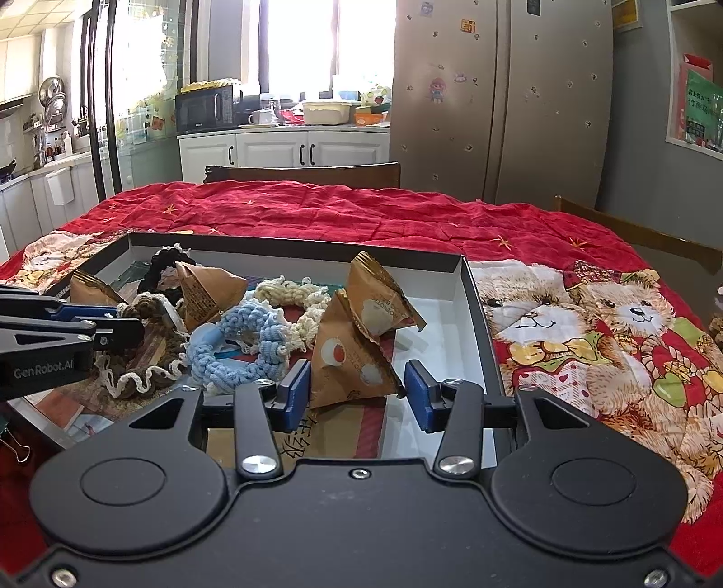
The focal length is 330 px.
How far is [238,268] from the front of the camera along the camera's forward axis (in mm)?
273

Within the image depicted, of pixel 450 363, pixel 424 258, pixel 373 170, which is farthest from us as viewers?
pixel 373 170

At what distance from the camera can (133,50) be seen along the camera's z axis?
1291 millimetres

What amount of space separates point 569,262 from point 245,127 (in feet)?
6.051

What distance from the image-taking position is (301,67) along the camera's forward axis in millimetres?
1866

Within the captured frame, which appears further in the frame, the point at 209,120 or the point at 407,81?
the point at 209,120

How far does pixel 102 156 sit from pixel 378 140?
5.018 feet

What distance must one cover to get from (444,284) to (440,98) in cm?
113.7

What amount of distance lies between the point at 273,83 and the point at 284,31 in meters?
0.394

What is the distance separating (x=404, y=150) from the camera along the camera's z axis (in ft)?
4.082

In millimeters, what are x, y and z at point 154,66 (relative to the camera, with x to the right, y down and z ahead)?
(-1299, -1382, 1507)

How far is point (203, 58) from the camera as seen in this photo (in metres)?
1.788

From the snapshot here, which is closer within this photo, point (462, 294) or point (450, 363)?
point (450, 363)

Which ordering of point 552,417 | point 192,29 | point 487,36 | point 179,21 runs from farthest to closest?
point 192,29 → point 179,21 → point 487,36 → point 552,417

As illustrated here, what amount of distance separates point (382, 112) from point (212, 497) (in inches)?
74.83

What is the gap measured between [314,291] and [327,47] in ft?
7.105

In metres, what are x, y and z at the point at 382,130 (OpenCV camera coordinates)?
(0.113, -0.768, 1.555)

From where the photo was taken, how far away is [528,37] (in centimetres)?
90.1

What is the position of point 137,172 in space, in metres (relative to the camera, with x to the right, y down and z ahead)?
(-1.370, -0.694, 1.670)

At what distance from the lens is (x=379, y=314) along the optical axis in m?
0.191

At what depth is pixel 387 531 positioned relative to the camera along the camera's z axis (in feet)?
0.133

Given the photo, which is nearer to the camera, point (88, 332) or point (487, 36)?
point (88, 332)

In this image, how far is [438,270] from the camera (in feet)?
0.832
